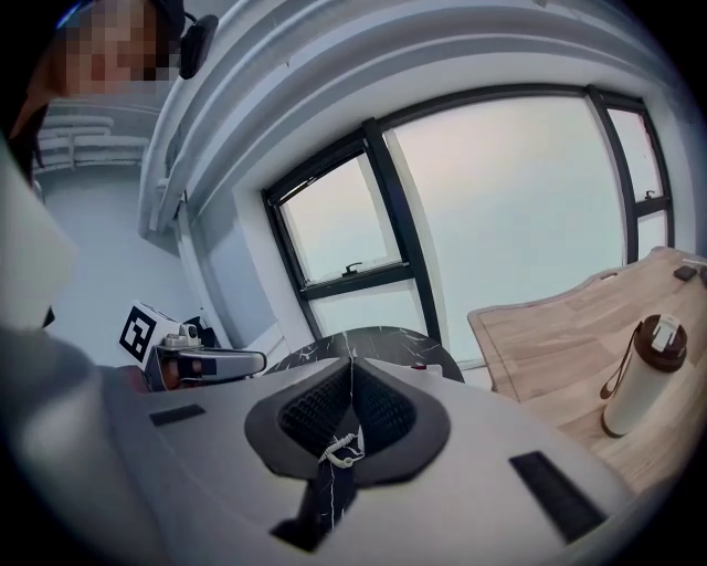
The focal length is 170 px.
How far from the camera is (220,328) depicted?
118.5 centimetres

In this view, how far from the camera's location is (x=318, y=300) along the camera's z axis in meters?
1.308

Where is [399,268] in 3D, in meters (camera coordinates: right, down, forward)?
(0.265, -0.065, 0.949)

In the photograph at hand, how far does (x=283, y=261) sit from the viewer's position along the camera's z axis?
1224mm

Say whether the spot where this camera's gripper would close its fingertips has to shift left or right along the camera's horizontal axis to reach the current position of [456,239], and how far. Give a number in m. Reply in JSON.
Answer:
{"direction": "right", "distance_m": 0.586}

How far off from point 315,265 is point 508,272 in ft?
4.229

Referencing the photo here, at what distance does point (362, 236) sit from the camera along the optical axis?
3.427 ft

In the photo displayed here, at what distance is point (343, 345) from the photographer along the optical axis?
71.9 cm

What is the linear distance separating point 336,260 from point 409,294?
0.549 meters

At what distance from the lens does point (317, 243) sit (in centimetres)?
119.3

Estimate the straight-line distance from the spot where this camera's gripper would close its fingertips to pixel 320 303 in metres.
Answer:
1.235

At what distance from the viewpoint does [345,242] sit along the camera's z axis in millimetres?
1107

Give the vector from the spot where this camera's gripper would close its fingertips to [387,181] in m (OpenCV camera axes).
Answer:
(0.183, -0.565, 0.690)

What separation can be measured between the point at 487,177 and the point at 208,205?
6.647 feet

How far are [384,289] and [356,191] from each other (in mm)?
642

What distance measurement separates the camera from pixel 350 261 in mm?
1135

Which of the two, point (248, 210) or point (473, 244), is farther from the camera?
point (248, 210)

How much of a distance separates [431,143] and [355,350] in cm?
113.9

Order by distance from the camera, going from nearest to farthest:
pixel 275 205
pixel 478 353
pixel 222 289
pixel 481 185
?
pixel 481 185, pixel 478 353, pixel 275 205, pixel 222 289

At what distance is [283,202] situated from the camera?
112.1cm

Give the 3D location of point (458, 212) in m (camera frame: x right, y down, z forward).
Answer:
(0.578, -0.366, 0.795)

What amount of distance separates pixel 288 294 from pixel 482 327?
118.4 centimetres

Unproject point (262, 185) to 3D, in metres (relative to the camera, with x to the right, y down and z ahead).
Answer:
(-0.676, -0.697, 1.052)

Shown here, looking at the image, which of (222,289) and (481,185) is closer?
(481,185)

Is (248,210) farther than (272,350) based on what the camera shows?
Yes

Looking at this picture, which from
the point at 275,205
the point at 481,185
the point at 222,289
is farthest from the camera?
the point at 222,289

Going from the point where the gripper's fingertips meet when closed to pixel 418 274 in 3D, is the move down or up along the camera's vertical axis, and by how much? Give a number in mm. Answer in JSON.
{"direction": "up", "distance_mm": 78}
